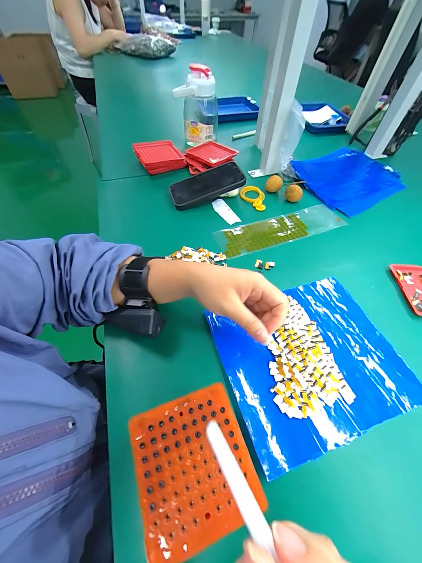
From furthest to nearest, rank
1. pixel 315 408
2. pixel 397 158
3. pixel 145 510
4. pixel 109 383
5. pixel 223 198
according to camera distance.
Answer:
pixel 397 158 > pixel 223 198 > pixel 109 383 > pixel 315 408 > pixel 145 510

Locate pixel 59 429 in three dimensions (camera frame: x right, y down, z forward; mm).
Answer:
(-142, 138, 204)

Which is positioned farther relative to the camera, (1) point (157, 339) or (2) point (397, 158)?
(2) point (397, 158)

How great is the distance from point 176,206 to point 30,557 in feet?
1.515

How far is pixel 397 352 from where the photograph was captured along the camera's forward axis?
29.4 cm

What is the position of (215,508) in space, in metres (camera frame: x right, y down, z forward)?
(0.003, 0.159, 0.153)

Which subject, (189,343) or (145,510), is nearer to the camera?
(145,510)

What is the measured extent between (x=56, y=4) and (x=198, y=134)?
1.201 metres

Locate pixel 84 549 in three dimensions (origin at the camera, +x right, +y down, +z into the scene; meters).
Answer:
(-0.114, 0.241, 0.197)

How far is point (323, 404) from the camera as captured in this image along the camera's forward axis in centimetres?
25.6

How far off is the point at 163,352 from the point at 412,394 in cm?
31.1

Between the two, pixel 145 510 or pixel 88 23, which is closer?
pixel 145 510

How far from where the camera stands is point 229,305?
8.86 inches

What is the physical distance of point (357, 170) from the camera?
1.937ft

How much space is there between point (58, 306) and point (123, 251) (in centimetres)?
10.2

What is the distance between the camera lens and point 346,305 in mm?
342

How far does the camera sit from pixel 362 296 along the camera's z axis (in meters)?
0.352

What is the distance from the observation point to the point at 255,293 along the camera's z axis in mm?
234

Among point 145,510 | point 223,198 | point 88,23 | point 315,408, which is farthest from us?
point 88,23

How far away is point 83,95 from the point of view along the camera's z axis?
54.45 inches

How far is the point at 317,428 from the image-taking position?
0.794 ft

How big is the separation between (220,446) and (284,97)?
1.790 feet

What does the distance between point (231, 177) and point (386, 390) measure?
43.2 cm
